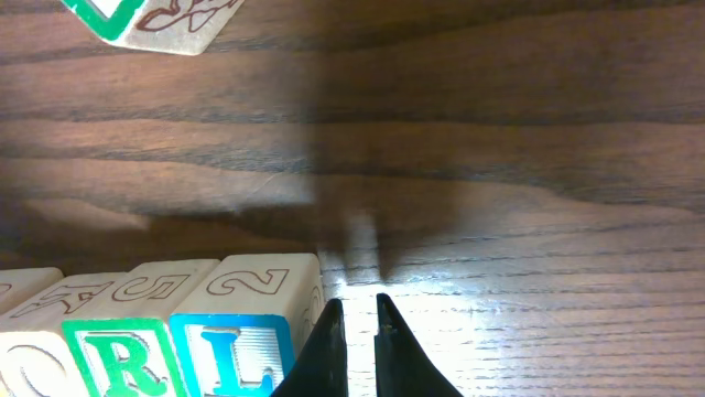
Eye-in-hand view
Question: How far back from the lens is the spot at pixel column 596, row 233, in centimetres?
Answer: 9.3

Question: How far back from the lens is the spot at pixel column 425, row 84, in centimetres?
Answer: 8.8

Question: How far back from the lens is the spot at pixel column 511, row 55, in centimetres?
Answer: 8.4

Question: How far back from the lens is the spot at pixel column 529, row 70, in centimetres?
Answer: 8.4

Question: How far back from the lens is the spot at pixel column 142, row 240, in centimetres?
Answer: 11.4

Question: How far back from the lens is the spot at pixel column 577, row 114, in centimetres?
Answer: 8.5

